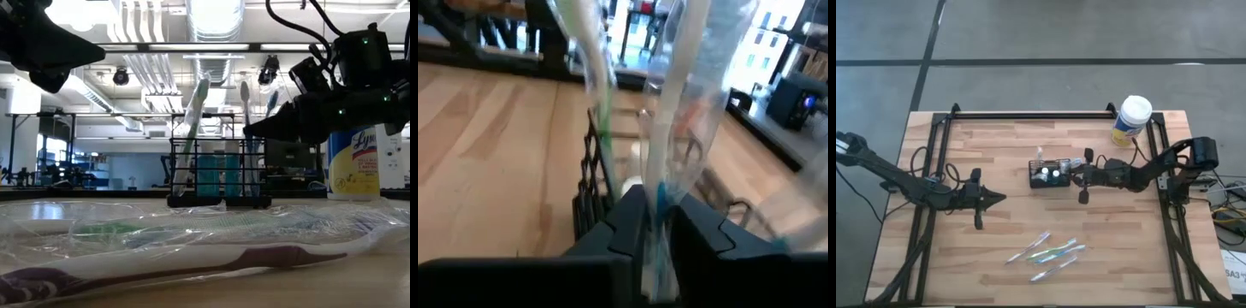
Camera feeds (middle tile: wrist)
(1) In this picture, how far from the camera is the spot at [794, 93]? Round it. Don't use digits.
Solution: two hundred eighty-seven centimetres
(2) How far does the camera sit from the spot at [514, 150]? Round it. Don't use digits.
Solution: thirty-two centimetres
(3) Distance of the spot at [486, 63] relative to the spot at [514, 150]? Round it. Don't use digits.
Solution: twenty-seven centimetres
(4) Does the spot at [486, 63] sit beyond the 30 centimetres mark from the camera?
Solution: yes
